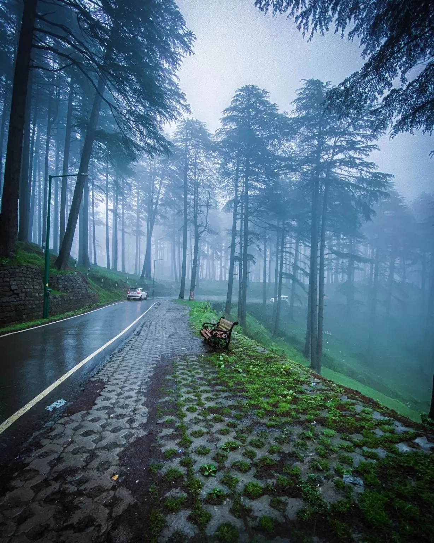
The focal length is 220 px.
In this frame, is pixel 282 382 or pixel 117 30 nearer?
pixel 282 382

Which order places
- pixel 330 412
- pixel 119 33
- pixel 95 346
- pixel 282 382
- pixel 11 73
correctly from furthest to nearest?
pixel 11 73
pixel 119 33
pixel 95 346
pixel 282 382
pixel 330 412

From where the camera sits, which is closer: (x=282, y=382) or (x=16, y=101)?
(x=282, y=382)

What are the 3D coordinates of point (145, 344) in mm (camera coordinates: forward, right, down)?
(8305, -2690, 2771)

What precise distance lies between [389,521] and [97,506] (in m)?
2.64

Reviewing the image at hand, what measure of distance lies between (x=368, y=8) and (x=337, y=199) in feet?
36.8

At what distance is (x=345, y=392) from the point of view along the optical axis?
4.48 metres

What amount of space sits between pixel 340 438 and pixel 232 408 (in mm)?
1706

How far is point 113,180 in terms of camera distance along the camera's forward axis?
91.2 feet

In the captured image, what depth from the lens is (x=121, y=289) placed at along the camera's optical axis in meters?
27.9

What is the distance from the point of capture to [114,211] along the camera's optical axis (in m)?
35.4

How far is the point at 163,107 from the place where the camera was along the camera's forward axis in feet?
41.5

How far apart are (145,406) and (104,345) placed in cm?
476

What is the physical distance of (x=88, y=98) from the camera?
20.2 meters

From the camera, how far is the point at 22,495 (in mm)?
2191

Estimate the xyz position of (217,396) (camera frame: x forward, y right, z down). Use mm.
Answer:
(4430, 11, 2518)

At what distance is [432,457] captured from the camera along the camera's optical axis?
2.60 meters

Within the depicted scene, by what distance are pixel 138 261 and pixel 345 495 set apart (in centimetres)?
5725

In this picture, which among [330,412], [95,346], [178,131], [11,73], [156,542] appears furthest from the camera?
[178,131]

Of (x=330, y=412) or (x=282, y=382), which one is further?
(x=282, y=382)

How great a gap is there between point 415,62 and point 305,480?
8973mm

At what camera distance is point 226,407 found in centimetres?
398

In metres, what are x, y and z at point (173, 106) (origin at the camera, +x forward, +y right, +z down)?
(15.27, -3.03, -11.48)
